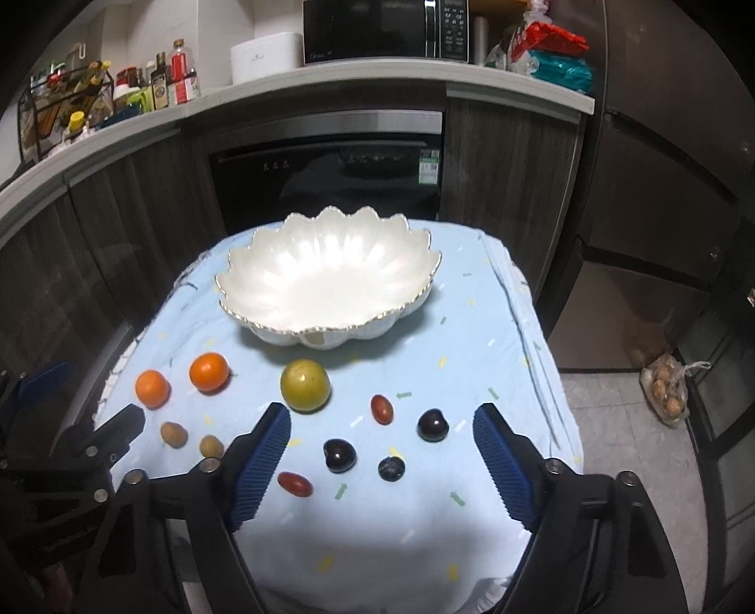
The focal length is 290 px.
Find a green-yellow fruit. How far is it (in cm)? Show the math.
Location: (306, 385)
Opposite edges: (294, 360), (315, 411)
Size in the image = sqrt((315 - 294)^2 + (411 - 360)^2) = 55 px
Actual size ≈ 5.1 cm
Distance from the camera = focal length * actual size / size in the image = 290 * 5.1 / 55 = 26.9 cm
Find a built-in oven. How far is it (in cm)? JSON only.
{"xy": [326, 174], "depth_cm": 59.6}
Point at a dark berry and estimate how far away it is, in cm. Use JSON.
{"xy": [391, 468], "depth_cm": 21.6}
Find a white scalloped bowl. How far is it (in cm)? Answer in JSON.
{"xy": [326, 279], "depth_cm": 41.0}
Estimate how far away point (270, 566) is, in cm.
15.8
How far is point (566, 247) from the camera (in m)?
0.61
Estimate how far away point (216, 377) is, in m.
0.27
